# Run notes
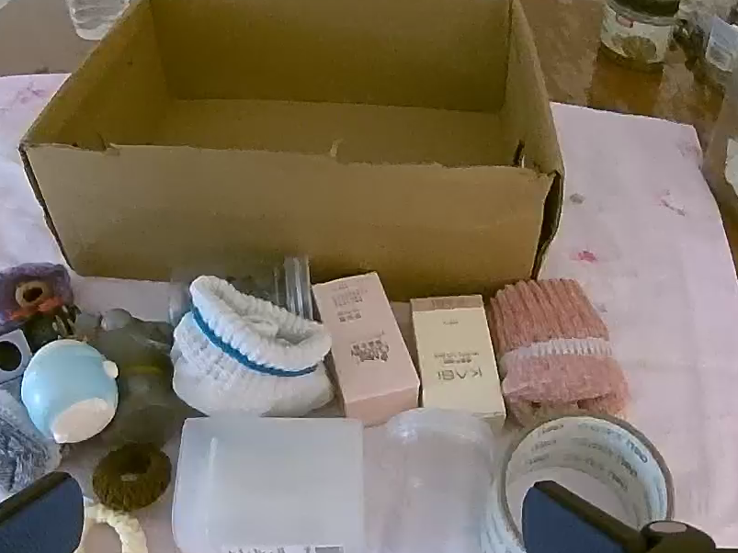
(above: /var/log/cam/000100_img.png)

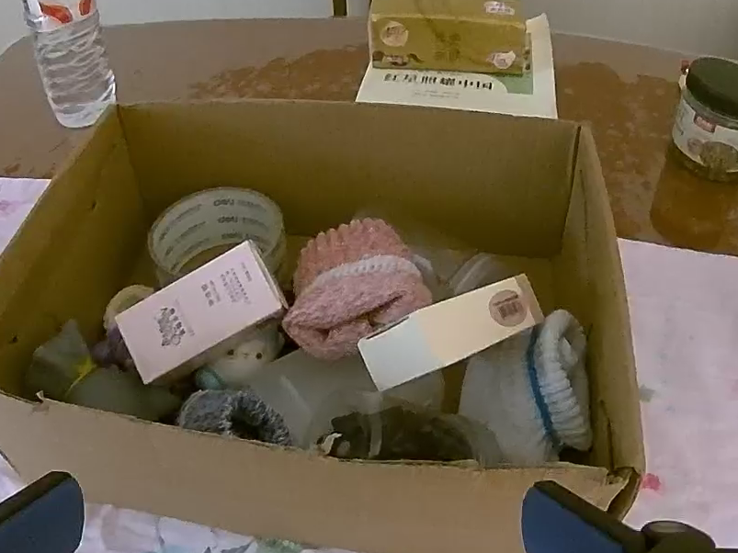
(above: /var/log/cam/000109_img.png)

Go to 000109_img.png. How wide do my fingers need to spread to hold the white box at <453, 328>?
25 mm
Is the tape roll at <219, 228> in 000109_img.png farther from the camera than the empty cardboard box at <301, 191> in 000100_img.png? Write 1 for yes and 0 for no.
1
